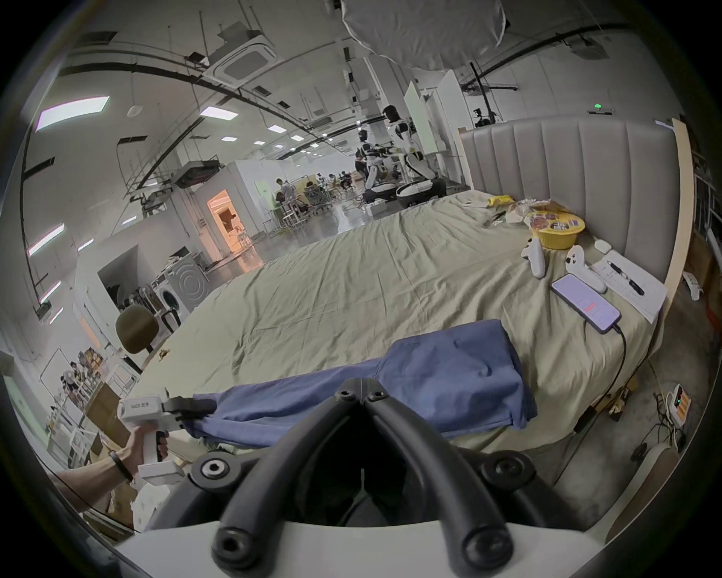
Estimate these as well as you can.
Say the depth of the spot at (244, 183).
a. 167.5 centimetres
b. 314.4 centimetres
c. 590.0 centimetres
c
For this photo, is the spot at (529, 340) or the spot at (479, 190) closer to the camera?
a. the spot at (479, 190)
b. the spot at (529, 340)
b
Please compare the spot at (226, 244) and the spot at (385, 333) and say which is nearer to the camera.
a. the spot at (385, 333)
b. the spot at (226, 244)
a
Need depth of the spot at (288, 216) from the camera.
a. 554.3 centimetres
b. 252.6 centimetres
a
